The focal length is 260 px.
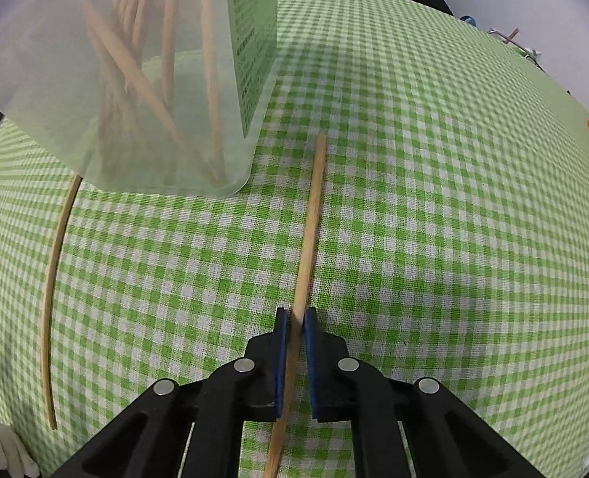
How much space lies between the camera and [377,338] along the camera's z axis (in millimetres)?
129

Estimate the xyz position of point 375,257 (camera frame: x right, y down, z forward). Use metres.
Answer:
(0.046, 0.010, 0.142)

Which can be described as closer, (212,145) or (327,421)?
(327,421)

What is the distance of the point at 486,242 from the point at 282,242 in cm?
14.1

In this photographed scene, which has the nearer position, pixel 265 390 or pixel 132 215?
pixel 265 390

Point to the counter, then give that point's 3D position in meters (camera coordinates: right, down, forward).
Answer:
(446, 206), at (0.101, -0.023, 0.152)

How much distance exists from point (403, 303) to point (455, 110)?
0.592 ft

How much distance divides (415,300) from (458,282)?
3.5 cm

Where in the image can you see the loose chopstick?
(313, 206)

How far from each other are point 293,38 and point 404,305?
10.52 inches

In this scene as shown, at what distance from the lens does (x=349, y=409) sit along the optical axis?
0.066 meters

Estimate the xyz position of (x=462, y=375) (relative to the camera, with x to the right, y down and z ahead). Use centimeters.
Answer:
(10.5, 8.4, 11.9)

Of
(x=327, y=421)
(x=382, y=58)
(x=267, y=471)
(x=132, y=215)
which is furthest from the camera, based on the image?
(x=382, y=58)

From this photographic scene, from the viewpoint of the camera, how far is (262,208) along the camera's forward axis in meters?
0.150

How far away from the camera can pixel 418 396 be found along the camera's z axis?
2.45 inches

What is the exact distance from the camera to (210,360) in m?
0.122

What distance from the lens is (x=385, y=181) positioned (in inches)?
6.17

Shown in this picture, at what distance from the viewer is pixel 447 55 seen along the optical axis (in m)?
0.213

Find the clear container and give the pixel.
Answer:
(137, 80)

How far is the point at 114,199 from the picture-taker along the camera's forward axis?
15.0 cm
